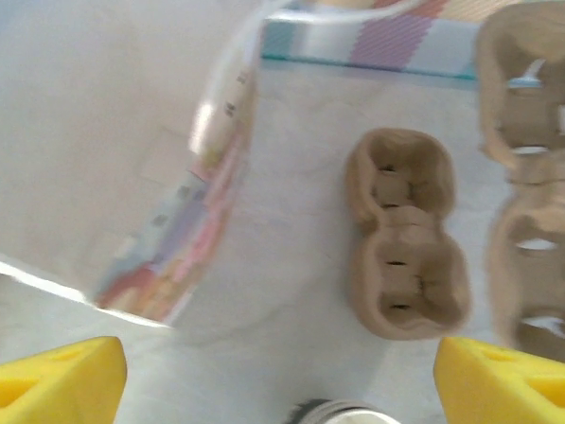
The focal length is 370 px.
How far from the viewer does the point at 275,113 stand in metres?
0.48

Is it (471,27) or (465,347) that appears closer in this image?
(465,347)

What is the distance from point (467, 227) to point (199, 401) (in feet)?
1.22

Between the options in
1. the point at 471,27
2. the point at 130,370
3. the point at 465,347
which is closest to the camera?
the point at 465,347

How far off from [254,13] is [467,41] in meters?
0.45

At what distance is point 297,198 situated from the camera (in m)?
0.45

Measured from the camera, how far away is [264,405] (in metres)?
0.36

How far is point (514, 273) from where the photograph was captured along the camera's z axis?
0.647 ft

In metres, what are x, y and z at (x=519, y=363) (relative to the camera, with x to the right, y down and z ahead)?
(0.047, 0.030, 0.074)

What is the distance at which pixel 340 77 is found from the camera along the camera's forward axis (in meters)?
0.52

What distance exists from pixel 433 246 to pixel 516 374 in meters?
0.32

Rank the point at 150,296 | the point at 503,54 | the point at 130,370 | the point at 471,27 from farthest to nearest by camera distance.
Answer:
the point at 471,27 > the point at 130,370 > the point at 503,54 > the point at 150,296

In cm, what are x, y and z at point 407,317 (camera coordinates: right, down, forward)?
(11.8, 9.9, 34.9)

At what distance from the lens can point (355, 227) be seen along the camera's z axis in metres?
0.44

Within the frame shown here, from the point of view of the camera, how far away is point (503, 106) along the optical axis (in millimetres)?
210

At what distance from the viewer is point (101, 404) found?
8.1 centimetres

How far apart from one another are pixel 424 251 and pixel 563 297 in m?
0.17

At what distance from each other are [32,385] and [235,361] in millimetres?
329

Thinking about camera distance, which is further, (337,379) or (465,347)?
(337,379)

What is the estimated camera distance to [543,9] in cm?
21.6

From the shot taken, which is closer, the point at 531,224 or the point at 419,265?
the point at 531,224

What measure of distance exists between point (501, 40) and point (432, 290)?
239 millimetres

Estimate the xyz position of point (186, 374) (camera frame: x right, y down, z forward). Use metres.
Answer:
(-0.094, 0.160, 0.362)
